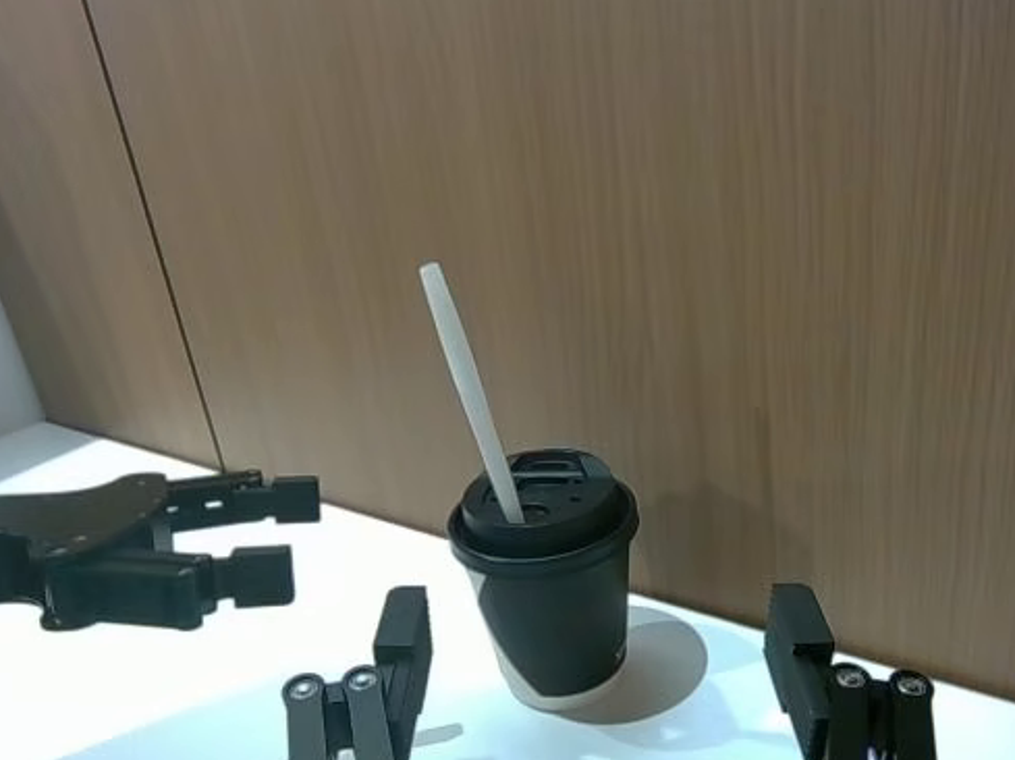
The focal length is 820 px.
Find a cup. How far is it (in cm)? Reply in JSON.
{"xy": [546, 574], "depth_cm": 35.1}
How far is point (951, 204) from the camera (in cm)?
30.4
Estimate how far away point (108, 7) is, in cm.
56.1
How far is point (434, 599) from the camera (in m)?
0.504
